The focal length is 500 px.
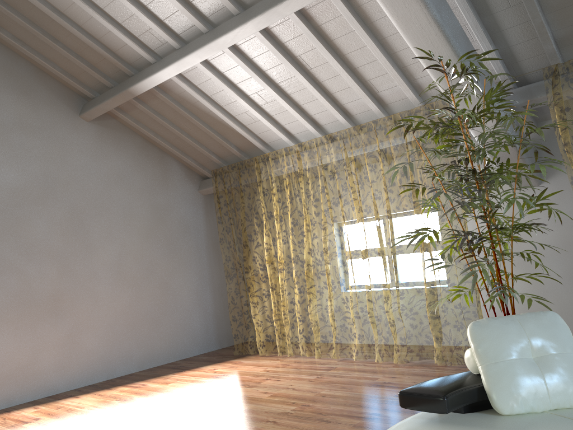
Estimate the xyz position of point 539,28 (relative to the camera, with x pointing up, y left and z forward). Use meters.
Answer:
(1.51, -2.05, 4.02)

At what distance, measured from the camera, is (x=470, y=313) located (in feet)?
38.4

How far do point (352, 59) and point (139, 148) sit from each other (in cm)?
336

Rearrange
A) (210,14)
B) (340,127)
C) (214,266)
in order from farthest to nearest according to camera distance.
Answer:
(214,266) > (340,127) > (210,14)

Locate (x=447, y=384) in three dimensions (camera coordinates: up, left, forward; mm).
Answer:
(-790, -749, 2309)

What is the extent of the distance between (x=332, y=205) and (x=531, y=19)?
11.0 meters

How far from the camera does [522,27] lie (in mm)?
4112

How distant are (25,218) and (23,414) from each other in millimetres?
2052

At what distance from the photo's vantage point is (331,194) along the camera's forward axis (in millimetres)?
14871

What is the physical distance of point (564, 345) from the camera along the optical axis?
229cm

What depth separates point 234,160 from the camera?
274 inches

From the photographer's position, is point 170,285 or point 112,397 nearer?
point 112,397

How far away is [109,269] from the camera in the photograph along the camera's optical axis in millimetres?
6202

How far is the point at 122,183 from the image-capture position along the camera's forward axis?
21.4 ft

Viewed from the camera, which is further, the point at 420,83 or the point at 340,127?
the point at 340,127

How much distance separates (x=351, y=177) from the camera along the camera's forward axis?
21430 millimetres

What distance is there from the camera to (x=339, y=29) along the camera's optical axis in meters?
4.49

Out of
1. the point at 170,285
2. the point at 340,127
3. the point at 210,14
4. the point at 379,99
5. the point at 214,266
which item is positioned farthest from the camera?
the point at 214,266

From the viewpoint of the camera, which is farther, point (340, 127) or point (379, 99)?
point (340, 127)

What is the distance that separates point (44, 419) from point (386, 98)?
452 centimetres

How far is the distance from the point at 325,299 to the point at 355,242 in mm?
1995

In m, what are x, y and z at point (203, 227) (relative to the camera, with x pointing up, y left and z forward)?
(-0.18, 1.25, 7.45)

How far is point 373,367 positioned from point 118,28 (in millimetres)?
4280
